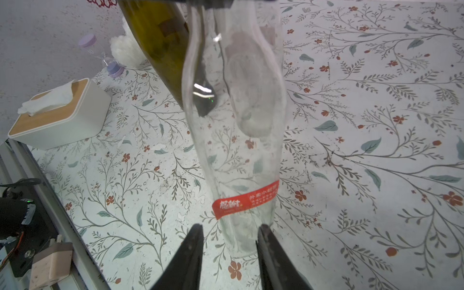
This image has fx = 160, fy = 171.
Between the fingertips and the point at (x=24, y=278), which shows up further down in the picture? the point at (x=24, y=278)
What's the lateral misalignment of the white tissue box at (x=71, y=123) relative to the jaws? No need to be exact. 13 inches to the left
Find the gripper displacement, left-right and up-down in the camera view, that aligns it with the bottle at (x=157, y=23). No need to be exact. 4 inches to the left; 5 inches up
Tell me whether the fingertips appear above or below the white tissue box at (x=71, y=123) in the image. below
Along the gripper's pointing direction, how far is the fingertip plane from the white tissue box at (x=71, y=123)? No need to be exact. 10 inches
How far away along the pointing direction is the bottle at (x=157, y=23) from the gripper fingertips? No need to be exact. 7 inches
